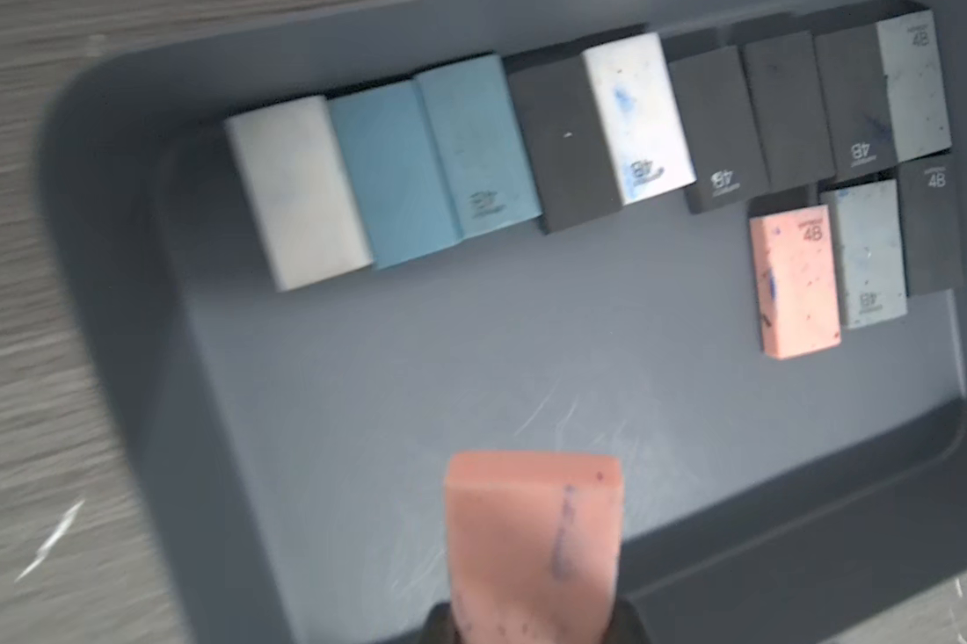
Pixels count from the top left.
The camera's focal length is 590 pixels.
<question>In the real world, how long is the pink eraser near (790, 237) (millimeters)? Return JSON.</question>
<answer>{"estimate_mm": 44}</answer>
<question>Camera-to-pink eraser near (790, 237) range (millimeters)? Return JSON.</question>
<answer>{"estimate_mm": 191}</answer>
